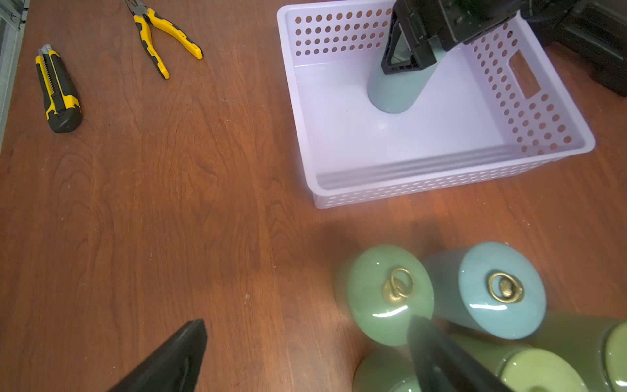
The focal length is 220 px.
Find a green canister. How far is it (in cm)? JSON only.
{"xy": [384, 289], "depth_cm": 18.6}
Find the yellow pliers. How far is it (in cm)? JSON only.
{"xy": [144, 15], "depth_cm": 36.7}
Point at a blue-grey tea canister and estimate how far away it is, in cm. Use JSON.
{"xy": [488, 287], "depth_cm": 19.2}
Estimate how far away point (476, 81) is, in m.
0.367
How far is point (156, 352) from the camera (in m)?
0.069
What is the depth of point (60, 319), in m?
0.251
